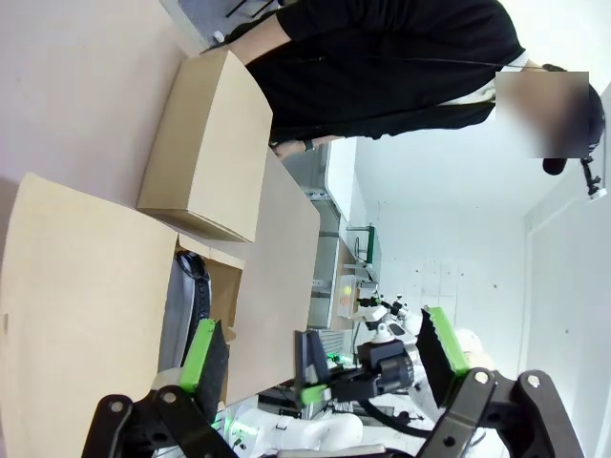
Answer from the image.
camera to the box at pixel column 201, row 154 distance pls
Options: 0.80 metres | 0.40 metres
Answer: 0.40 metres
Let me check the distance from the spot at column 510, row 233 to the box at pixel column 201, row 154.
Options: 2.07 metres | 8.32 metres | 16.67 metres | 4.15 metres
Answer: 4.15 metres
Report the depth value at the spot at column 244, row 248.
Options: 0.73 metres | 0.51 metres
Answer: 0.73 metres
The spot at column 215, row 385 or the spot at column 443, row 197: which one is nearer the camera?
Options: the spot at column 215, row 385 | the spot at column 443, row 197
Answer: the spot at column 215, row 385
